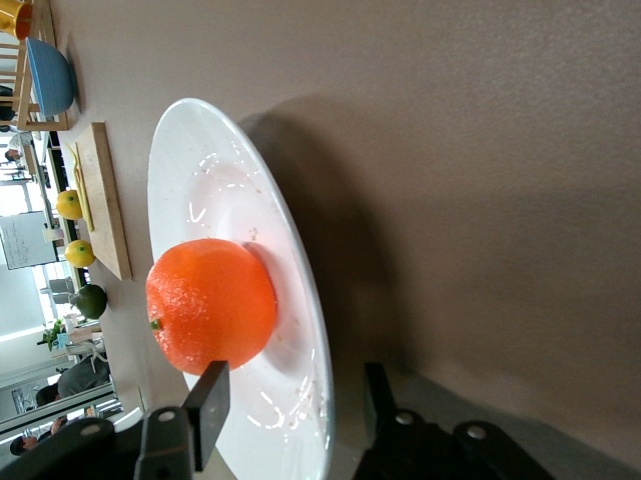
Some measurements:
The gripper lines up with the plate located at 212,189 by moving to the left.
The sideways direction that takes the gripper away from the orange located at 210,290 is right.
